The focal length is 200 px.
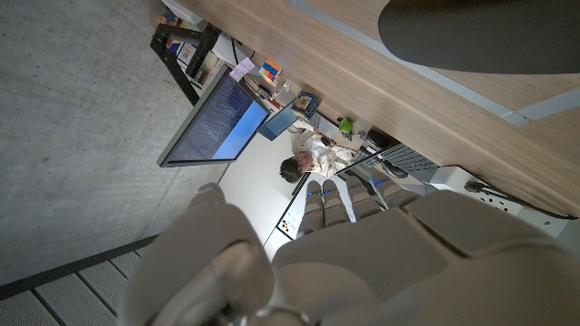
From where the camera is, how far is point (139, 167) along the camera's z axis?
1403mm

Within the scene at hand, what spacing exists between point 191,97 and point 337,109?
63.3 cm

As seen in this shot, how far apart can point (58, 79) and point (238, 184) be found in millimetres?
1756

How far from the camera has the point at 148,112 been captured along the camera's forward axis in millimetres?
1241

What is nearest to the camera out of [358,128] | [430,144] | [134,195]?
[430,144]

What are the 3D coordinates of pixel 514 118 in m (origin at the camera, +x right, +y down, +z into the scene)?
(0.256, -0.058, 0.231)

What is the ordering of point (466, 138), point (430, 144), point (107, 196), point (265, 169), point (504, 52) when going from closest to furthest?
point (504, 52) → point (466, 138) → point (430, 144) → point (107, 196) → point (265, 169)

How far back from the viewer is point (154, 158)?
1.48 m

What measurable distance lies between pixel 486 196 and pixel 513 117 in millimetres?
246

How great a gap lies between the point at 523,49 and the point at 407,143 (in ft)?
1.21

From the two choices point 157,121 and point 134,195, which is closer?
point 157,121

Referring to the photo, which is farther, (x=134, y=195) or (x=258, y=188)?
(x=258, y=188)

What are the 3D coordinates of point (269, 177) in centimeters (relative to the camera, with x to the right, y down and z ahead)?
(-25.6, 5.4, 240.9)

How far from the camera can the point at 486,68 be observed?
16.2 centimetres

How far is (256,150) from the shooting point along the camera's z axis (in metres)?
2.46

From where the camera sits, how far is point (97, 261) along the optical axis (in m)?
1.45

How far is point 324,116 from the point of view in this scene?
3.018 ft

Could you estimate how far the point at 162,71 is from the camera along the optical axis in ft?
3.86

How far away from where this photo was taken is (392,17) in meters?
0.18

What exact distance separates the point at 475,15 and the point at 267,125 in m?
0.87

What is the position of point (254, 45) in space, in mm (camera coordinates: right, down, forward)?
(-100, -319, 547)

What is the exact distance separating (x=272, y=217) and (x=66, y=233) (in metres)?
1.63

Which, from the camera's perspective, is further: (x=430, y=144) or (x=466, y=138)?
(x=430, y=144)
